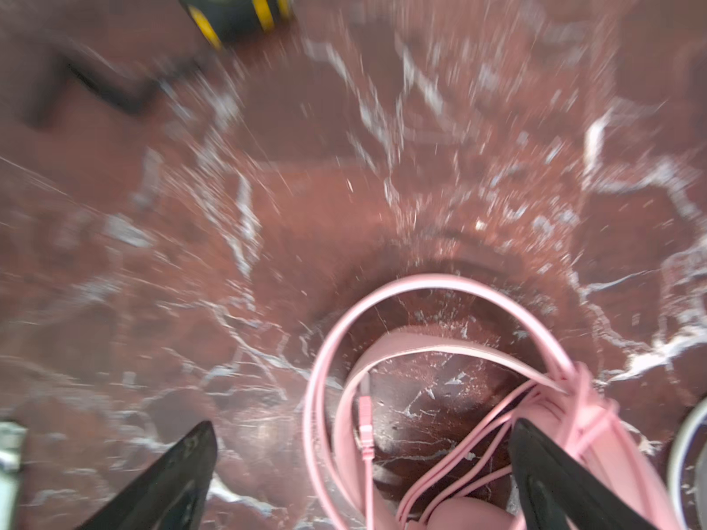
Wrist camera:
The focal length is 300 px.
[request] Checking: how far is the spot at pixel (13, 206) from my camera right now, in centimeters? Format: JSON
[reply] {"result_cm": 21.7}
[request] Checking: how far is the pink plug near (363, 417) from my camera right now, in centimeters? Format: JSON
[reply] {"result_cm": 19.9}
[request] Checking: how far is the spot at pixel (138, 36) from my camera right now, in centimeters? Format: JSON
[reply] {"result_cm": 21.2}
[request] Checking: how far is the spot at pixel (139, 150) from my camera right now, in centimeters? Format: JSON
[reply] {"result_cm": 21.6}
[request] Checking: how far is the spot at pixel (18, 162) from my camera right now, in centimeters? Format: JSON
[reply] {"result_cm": 21.5}
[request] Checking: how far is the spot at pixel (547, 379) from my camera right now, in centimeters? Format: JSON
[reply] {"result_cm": 18.7}
